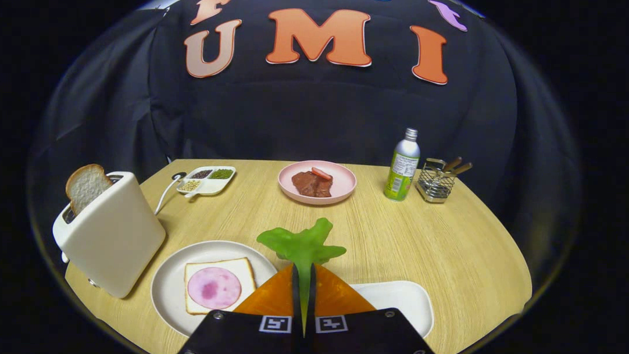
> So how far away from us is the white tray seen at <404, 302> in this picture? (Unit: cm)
roughly 18.7 cm
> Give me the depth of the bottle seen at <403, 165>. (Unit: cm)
roughly 40.3 cm
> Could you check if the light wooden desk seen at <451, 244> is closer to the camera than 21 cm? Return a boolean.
false
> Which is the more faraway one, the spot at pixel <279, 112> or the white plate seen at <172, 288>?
the spot at pixel <279, 112>
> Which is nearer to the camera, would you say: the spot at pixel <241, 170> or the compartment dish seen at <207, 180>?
the compartment dish seen at <207, 180>
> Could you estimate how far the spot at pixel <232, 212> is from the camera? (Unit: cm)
roughly 39.3 cm
